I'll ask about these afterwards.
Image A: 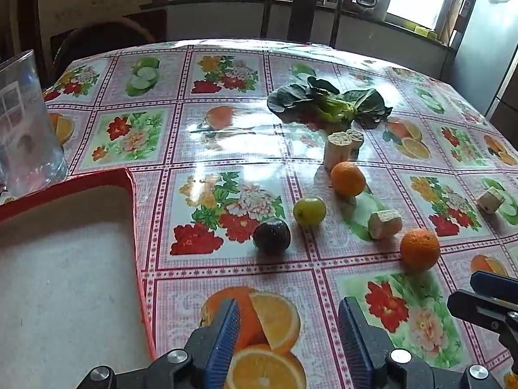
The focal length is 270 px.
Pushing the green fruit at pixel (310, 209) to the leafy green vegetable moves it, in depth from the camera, farther
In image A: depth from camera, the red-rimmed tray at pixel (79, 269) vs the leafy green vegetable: closer
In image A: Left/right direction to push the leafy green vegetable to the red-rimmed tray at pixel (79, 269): left.
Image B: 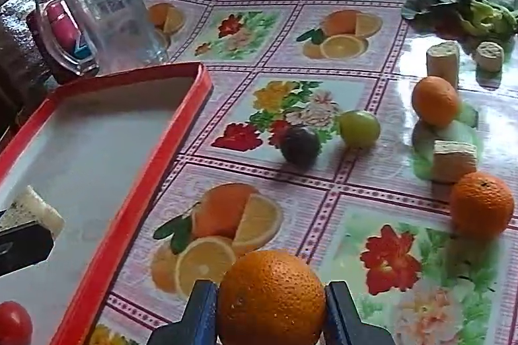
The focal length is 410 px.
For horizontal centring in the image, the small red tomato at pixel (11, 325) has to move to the right.
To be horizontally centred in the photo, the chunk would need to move right.
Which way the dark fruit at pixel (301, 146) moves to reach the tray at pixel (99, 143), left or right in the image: left.
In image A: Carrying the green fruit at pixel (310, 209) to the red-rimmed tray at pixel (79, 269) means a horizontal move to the left in the frame.
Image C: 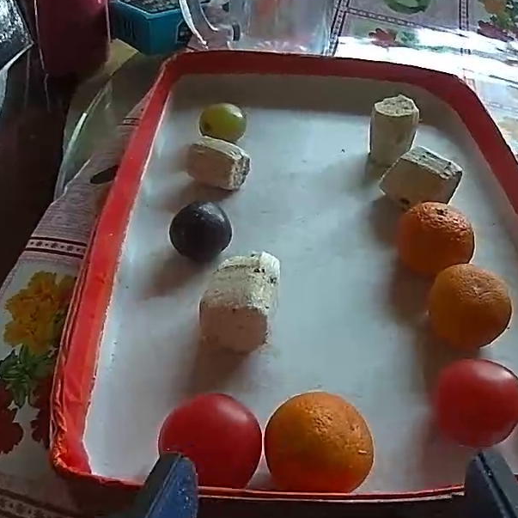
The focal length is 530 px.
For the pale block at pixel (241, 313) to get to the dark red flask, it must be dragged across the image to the left.
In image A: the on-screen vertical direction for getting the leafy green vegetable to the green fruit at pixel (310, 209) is down
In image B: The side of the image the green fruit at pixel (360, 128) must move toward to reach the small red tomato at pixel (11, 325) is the left.
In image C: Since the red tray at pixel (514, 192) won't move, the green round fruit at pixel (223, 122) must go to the right in the image to meet it.
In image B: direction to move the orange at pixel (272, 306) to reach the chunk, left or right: left
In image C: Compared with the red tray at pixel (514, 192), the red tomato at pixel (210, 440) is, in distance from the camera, closer.
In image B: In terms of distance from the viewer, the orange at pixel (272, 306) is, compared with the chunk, closer.
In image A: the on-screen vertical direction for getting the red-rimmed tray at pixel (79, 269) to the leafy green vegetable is up
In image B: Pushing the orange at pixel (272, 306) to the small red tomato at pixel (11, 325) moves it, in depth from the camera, farther
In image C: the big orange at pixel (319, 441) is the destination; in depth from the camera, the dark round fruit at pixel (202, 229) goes closer
